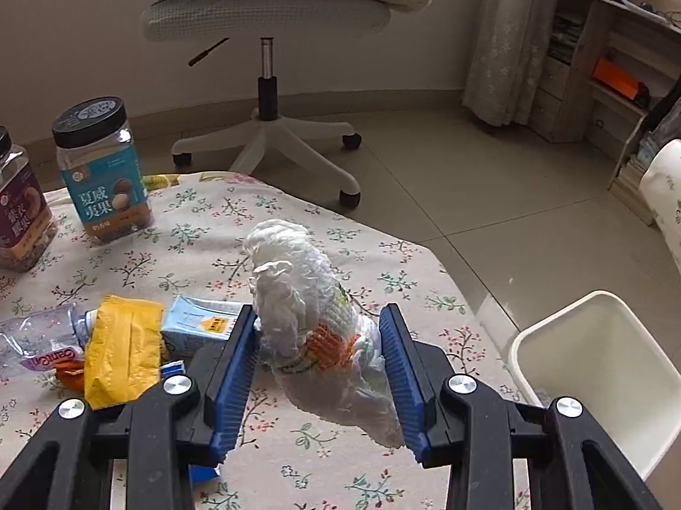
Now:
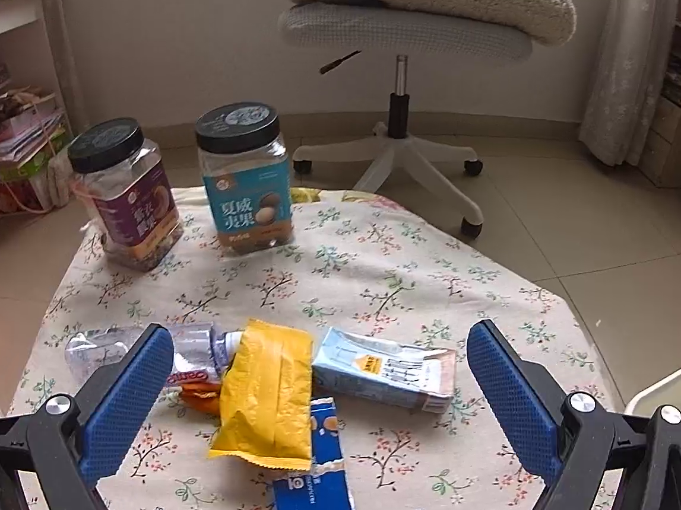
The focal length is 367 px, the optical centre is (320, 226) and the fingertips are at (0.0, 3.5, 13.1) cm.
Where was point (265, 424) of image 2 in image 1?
[119, 389]
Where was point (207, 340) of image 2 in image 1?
[69, 319]
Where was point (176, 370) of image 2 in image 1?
[48, 352]
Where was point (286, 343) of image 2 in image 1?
[136, 313]
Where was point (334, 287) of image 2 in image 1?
[188, 261]
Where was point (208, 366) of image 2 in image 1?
[74, 345]
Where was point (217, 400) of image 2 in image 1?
[83, 374]
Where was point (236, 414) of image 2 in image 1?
[94, 382]
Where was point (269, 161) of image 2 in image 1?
[117, 148]
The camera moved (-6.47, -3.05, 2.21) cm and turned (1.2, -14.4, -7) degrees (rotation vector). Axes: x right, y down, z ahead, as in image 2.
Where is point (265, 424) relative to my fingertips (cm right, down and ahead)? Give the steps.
Same point in image 1: (119, 389)
Lens distortion: significant, but it mostly cancels in the depth
Corrected for the turn = (119, 389) rotated by (-1.2, 14.4, 7) degrees = (209, 363)
Parallax in y = 363 - 424 = -61 px
Pixels from centre = 363 - 226 = 137 px
Depth = (focal length * move down - pixels from centre * move ahead) / parallax = (367 * (-3.05) - 137 * 2.21) / (-61) = (-1119.35 - 302.77) / (-61) = -1422.12 / (-61) = 23.3 cm
Right of the camera ~ -4.0 cm
Down from the camera ~ 14.3 cm
From the fingertips = (right, down, depth) - fingertips = (-4.0, 14.3, 23.3) - (0.0, 3.5, 13.1) = (-4.0, 10.8, 10.2) cm
Between the fingers? no
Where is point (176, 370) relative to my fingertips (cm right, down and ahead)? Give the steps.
Same point in image 1: (48, 352)
Lens distortion: too large to triangulate
Depth by eye ~ 27.3 cm
Right of the camera ~ -12.0 cm
Down from the camera ~ 12.1 cm
From the fingertips = (right, down, depth) - fingertips = (-12.0, 12.1, 27.3) - (0.0, 3.5, 13.1) = (-12.0, 8.6, 14.2) cm
Between the fingers? no
